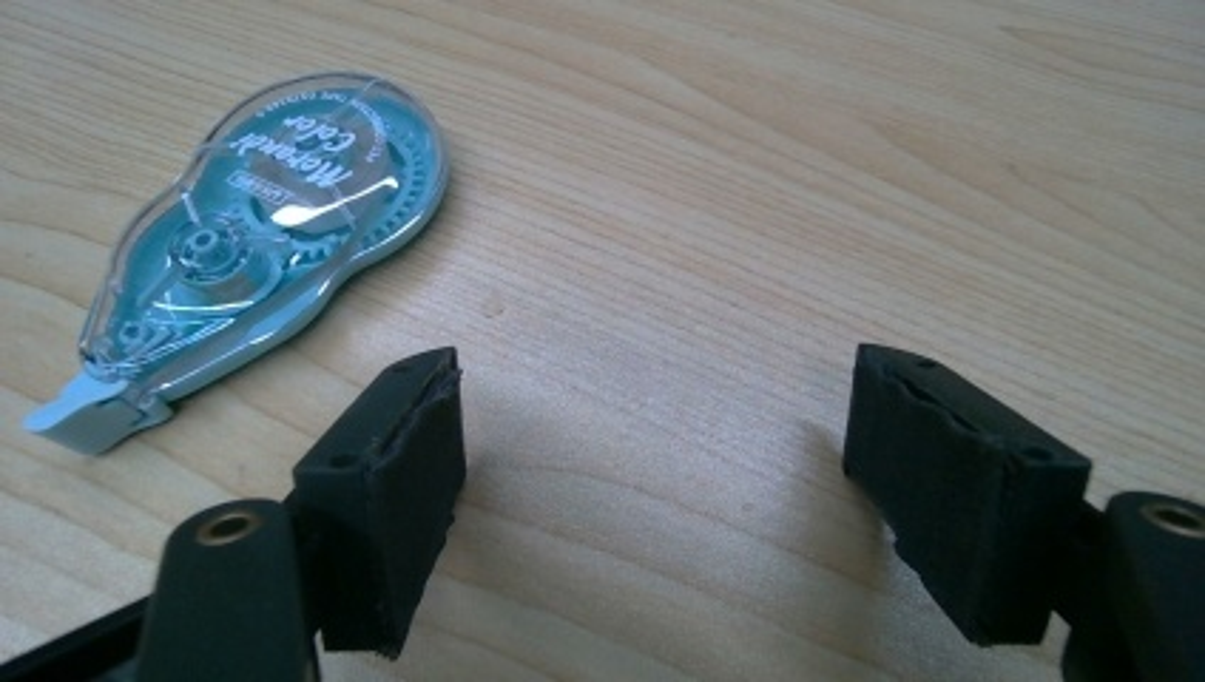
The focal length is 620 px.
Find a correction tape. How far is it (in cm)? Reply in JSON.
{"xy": [308, 191], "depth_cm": 12.3}
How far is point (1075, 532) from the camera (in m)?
0.064
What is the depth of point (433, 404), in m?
0.078
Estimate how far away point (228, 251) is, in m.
0.115
